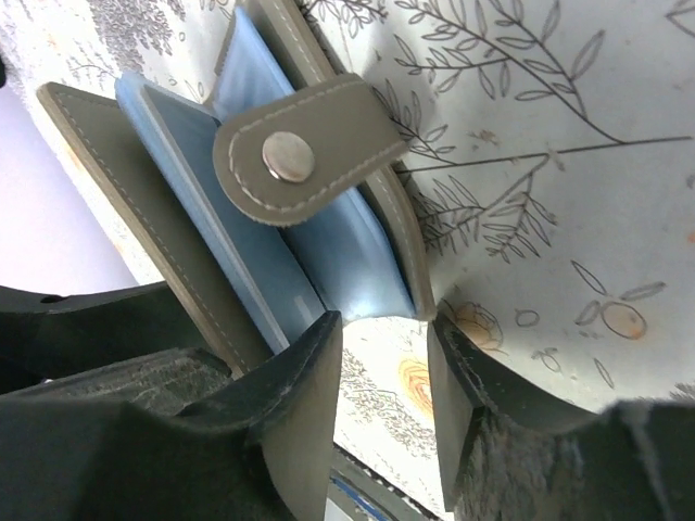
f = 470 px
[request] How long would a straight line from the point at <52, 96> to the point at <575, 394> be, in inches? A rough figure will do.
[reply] 6 inches
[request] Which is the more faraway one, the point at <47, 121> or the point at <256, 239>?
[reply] the point at <47, 121>
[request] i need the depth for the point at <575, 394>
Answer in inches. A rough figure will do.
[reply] 5 inches
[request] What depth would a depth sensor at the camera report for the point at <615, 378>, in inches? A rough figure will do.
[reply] 4 inches
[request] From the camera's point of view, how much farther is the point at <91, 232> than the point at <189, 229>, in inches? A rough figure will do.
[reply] 22 inches
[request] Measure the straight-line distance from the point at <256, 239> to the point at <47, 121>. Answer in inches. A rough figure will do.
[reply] 21 inches
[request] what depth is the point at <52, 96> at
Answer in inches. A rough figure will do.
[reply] 5 inches
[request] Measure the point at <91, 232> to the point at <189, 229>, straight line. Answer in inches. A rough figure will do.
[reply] 25 inches
